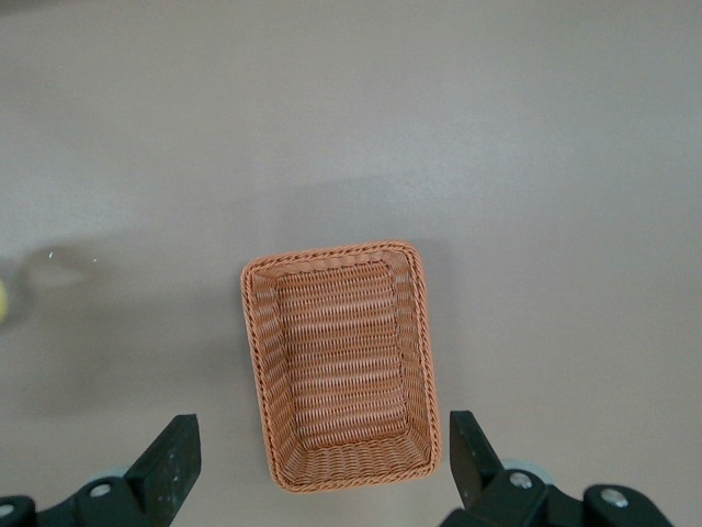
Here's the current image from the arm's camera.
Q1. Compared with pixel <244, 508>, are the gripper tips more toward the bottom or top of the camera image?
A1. The gripper tips are closer to the top edge than pixel <244, 508>.

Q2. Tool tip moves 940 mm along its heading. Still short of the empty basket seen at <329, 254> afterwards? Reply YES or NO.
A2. NO

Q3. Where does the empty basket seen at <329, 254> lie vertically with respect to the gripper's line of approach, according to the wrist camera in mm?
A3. 27 mm up relative to the gripper axis.

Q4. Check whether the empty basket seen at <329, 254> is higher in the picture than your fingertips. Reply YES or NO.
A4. YES.

